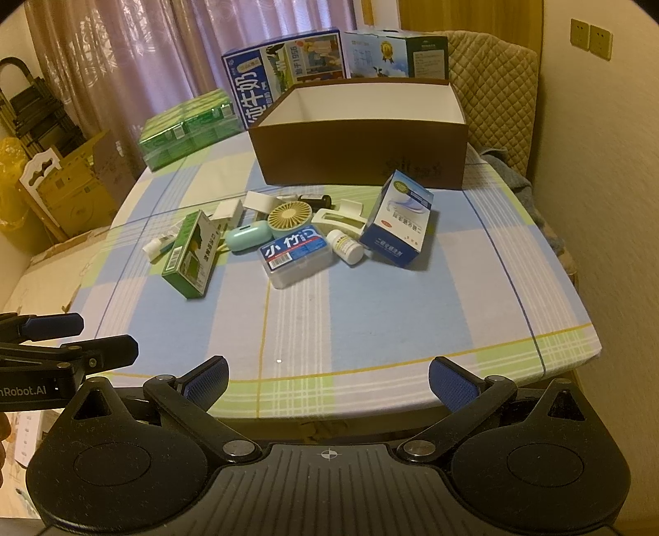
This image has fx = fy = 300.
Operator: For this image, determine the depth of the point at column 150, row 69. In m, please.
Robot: The camera is 1.198 m from the point at column 150, row 69.
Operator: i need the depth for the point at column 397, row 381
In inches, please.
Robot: I'd estimate 11.2 in.
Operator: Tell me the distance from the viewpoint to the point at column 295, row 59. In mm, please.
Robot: Roughly 573 mm from the viewpoint.
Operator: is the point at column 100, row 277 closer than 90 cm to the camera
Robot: yes
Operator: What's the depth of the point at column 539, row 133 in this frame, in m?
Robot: I'd estimate 0.805 m.
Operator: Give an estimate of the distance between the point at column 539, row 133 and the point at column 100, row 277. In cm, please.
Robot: It comes to 133.5 cm.
